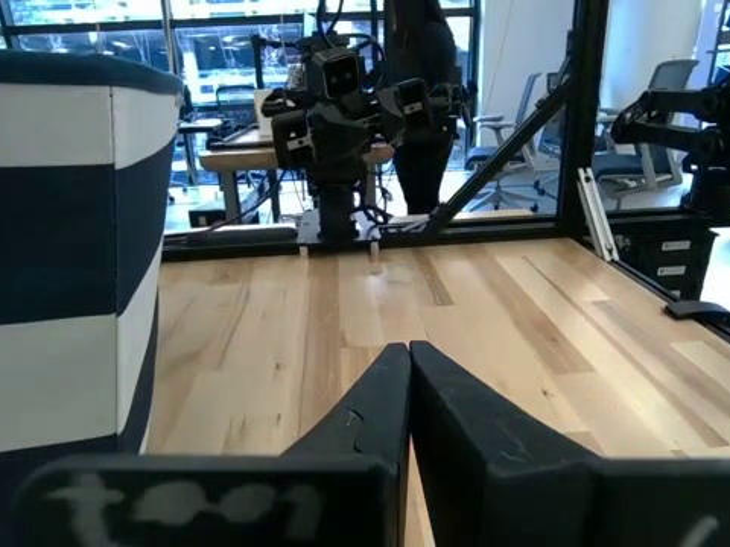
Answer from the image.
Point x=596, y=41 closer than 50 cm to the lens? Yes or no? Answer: No
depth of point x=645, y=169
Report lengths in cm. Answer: About 368.5 cm
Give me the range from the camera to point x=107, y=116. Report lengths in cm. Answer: About 17.9 cm
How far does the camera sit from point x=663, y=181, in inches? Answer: About 145.1 in
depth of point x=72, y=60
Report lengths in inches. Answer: About 6.6 in
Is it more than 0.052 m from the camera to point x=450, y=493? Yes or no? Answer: Yes
